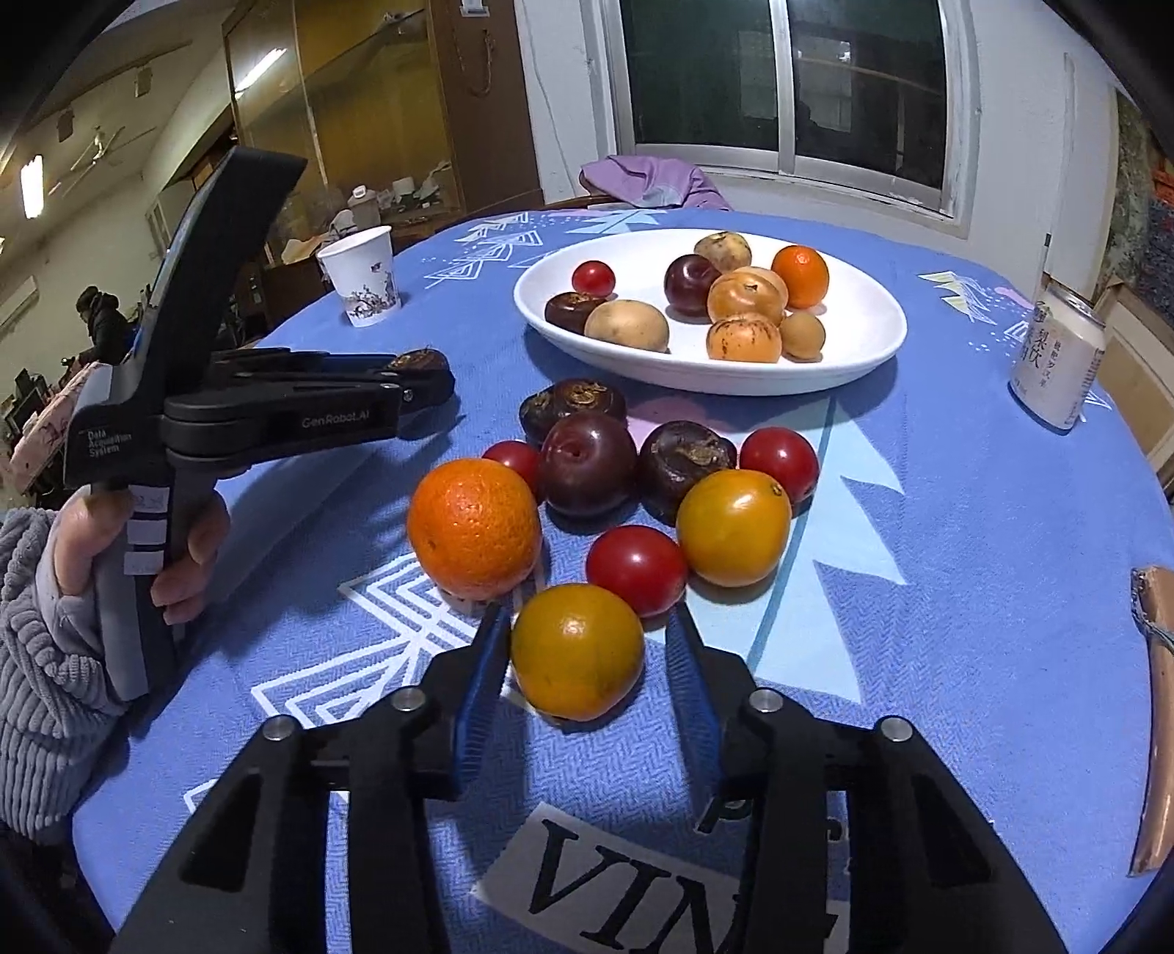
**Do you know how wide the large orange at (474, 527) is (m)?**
0.043

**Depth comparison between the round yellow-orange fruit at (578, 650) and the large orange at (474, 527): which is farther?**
large orange

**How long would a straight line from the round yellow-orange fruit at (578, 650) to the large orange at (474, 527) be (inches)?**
1.9

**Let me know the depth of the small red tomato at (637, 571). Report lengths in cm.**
13.0

